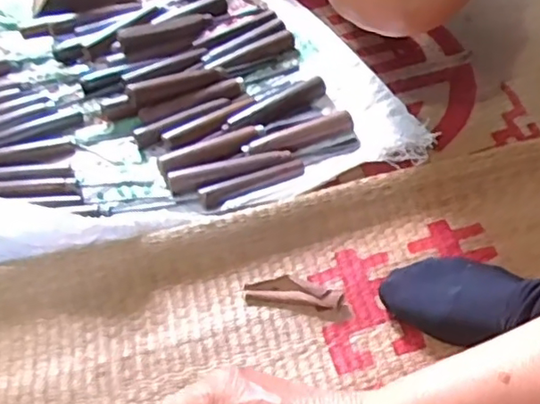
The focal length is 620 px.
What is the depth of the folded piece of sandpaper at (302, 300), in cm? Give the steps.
Edges: (243, 287), (346, 307)
True span ≈ 8.8 cm
Apparent span = √((346 - 243)² + (307 - 287)²) = 105 px
Depth = focal length · true span / apparent span = 620 · 8.8 / 105 = 52.0 cm
